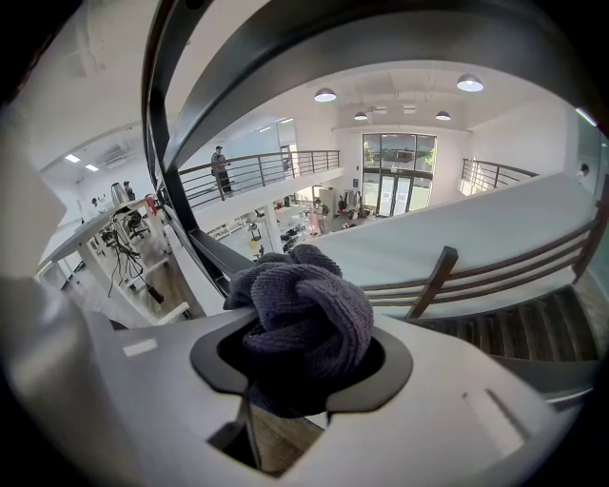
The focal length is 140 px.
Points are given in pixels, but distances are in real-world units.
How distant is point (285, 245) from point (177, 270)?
379.7 cm

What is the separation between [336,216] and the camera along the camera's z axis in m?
7.538

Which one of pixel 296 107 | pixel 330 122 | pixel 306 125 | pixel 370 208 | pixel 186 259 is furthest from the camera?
pixel 370 208

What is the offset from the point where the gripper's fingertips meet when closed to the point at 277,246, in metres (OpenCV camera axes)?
(-0.781, 0.179, 4.249)

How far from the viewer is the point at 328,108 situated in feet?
15.184

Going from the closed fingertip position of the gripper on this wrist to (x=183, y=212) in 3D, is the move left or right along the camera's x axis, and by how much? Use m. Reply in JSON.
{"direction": "left", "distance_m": 0.258}

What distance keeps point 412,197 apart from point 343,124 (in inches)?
173.79

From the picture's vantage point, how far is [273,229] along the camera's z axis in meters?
4.002

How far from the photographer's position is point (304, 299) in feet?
0.365

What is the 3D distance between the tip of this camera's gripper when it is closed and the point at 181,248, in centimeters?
165.4

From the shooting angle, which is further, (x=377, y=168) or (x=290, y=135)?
(x=377, y=168)

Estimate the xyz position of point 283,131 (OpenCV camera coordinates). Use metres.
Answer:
(-0.735, -3.953, 4.553)

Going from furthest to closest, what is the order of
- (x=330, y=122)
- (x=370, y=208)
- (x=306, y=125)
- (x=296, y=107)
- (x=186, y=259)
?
(x=370, y=208)
(x=330, y=122)
(x=306, y=125)
(x=296, y=107)
(x=186, y=259)

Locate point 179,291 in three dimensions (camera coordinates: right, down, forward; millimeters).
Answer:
(-879, 373, 805)

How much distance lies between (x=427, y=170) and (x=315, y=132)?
15.696 feet

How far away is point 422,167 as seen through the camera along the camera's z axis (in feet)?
14.952

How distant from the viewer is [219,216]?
2631mm

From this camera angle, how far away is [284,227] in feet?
15.033

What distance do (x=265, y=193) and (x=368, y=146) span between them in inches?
205.75

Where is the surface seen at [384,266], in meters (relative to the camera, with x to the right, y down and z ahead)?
(0.944, 0.319, 1.520)

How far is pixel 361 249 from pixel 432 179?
238.01 inches

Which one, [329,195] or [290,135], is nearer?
[290,135]

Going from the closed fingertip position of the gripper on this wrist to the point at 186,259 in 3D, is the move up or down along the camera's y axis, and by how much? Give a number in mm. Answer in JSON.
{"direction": "down", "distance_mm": 120}

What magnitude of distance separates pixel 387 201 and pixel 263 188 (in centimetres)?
576.0

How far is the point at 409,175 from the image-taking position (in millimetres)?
5034

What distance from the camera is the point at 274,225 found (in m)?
3.975

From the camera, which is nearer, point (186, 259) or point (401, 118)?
point (186, 259)
